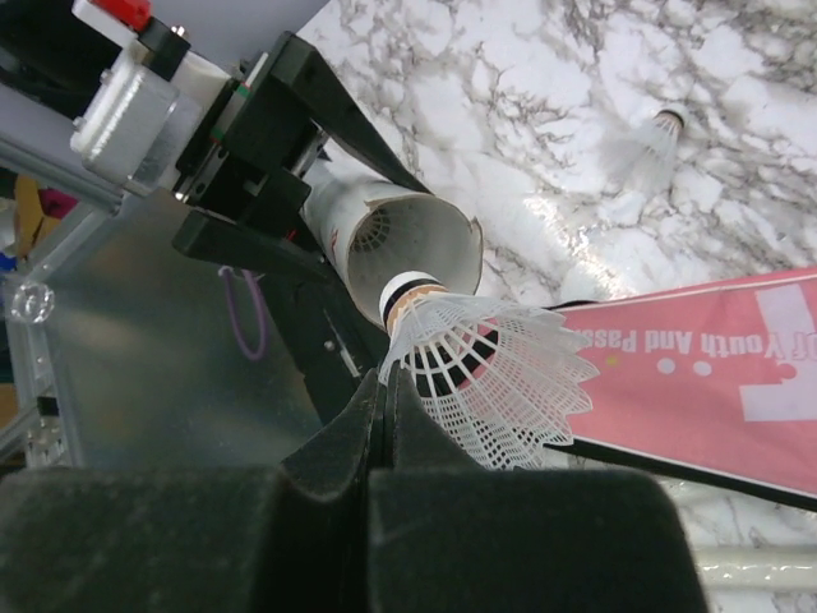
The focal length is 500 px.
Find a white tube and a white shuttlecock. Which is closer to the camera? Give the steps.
White tube: at (779, 568), depth ≈ 34.5 cm
White shuttlecock: at (640, 158), depth ≈ 45.7 cm
Compare the depths: 34.5 < 45.7
Closer: white tube
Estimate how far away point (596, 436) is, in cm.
38.4
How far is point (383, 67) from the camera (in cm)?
62.1
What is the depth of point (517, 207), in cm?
49.8
